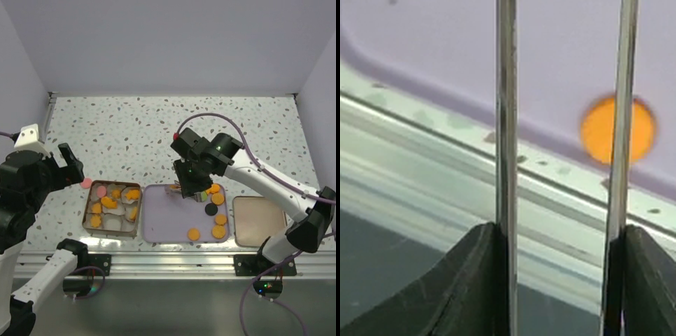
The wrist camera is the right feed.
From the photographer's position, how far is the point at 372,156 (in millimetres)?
396

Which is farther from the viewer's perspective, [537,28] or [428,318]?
[537,28]

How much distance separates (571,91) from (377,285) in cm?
22.6

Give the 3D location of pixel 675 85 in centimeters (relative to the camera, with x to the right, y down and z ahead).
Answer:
(9.0, -4.4, 31.3)

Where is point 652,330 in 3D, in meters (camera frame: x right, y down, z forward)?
(0.022, 0.025, 0.090)

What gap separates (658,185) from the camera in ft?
1.146

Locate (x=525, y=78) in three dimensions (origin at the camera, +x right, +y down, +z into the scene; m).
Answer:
(0.010, -0.050, 0.335)

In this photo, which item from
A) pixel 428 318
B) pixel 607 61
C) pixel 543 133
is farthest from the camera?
pixel 543 133

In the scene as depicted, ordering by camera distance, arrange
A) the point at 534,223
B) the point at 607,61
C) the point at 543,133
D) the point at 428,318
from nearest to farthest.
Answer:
the point at 428,318 → the point at 607,61 → the point at 543,133 → the point at 534,223

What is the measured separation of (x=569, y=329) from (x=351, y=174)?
7.48 inches

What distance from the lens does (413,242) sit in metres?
0.427

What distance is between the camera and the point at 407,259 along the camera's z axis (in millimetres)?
437

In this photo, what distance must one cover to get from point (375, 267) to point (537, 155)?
0.164 metres

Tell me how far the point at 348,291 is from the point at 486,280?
38.2cm

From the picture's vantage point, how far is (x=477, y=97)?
1.149 feet

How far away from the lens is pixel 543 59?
32.6 centimetres

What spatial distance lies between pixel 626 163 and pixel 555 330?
162mm

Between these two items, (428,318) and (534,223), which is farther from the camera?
(534,223)

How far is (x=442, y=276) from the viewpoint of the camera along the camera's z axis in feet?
0.355

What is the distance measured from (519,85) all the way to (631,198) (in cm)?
10.0

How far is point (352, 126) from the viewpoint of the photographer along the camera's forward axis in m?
0.387

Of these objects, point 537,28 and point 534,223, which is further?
point 534,223

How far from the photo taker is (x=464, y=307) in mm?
94
